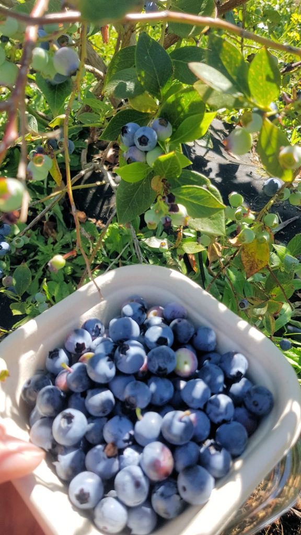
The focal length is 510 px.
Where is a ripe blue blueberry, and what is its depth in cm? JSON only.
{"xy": [85, 490], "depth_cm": 20.1}
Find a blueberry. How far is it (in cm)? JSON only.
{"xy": [157, 461], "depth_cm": 20.8}
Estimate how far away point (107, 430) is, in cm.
22.0
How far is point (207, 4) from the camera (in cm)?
23.5
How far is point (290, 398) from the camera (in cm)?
21.9
